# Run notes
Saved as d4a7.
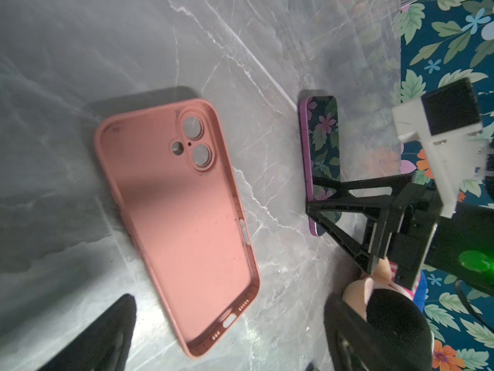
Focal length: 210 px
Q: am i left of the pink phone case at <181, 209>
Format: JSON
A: {"estimate": false}
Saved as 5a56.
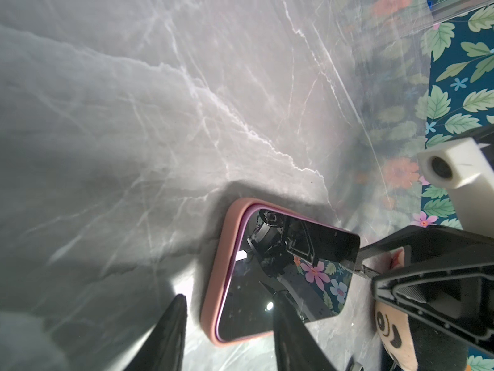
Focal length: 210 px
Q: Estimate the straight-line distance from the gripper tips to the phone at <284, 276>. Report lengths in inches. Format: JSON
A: {"estimate_in": 2.0}
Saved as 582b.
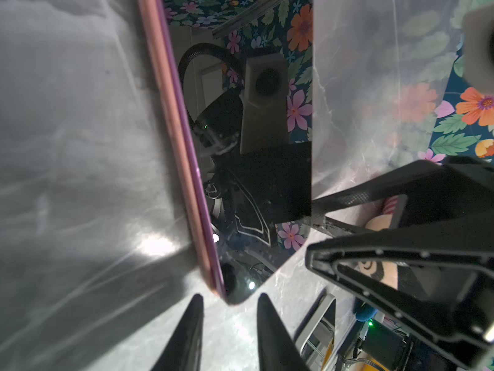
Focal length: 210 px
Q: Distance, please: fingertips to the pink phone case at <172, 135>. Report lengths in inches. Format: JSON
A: {"estimate_in": 2.9}
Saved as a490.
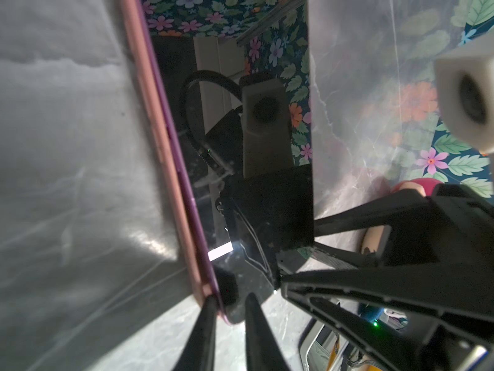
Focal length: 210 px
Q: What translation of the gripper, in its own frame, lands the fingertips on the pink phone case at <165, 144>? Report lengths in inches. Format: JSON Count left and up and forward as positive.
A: {"left_in": 0.9, "up_in": 2.7, "forward_in": 0.5}
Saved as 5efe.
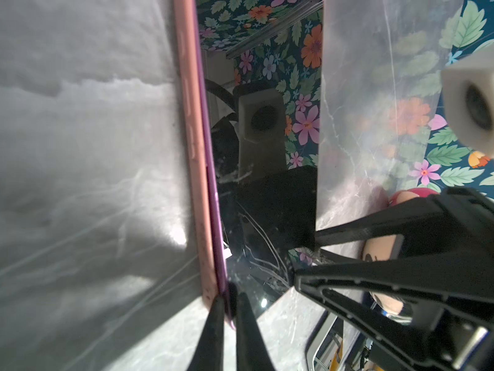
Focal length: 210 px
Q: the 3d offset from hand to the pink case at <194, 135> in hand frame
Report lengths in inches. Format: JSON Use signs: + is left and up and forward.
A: {"left_in": 0.5, "up_in": 2.7, "forward_in": 0.6}
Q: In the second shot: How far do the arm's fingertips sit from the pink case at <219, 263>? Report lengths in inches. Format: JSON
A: {"estimate_in": 0.8}
